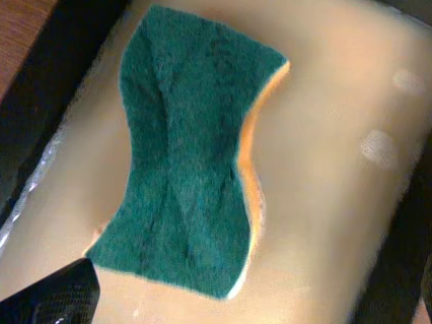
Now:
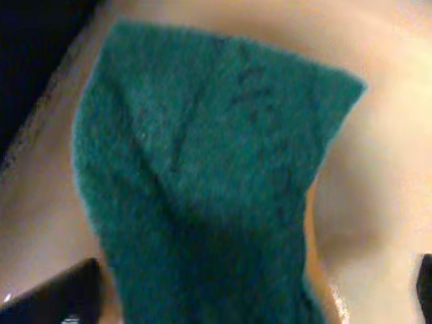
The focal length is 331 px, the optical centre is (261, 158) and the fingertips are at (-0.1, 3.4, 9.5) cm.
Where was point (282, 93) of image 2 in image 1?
[235, 55]
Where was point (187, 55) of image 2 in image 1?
[186, 28]
